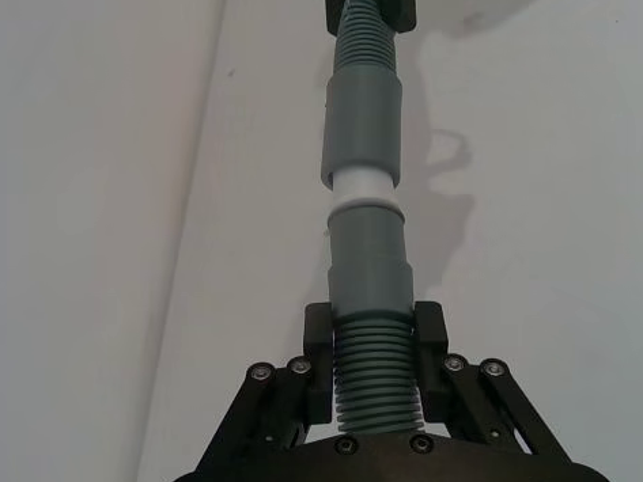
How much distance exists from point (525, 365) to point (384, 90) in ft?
0.473

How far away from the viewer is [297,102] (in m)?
0.485

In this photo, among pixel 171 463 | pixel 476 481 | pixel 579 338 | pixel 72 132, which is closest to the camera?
pixel 476 481

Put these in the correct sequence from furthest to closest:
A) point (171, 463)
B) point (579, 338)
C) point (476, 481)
1. point (171, 463)
2. point (579, 338)
3. point (476, 481)

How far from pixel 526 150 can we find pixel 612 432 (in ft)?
0.565

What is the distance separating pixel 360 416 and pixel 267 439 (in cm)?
3.1

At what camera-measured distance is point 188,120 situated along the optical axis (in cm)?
58.1

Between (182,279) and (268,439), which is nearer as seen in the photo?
(268,439)

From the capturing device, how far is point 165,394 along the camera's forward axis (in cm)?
38.1

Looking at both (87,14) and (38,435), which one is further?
(87,14)

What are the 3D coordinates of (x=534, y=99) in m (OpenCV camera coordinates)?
(0.136, -0.090, 0.336)

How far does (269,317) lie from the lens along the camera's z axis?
14.25 inches

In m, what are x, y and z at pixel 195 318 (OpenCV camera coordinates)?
(-0.094, 0.058, 0.403)

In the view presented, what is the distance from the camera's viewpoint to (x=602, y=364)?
0.228 m

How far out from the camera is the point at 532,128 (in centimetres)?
32.6

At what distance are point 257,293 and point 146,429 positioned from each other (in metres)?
0.123

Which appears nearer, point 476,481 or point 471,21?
point 476,481

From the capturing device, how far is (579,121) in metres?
0.310

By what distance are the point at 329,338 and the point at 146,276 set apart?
13.92 inches

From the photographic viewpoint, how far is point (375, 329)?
161 millimetres

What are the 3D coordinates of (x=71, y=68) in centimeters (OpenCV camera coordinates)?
(-22.1, -15.2, 48.9)

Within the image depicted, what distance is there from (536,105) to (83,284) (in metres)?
0.357

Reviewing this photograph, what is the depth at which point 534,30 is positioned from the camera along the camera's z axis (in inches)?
14.42
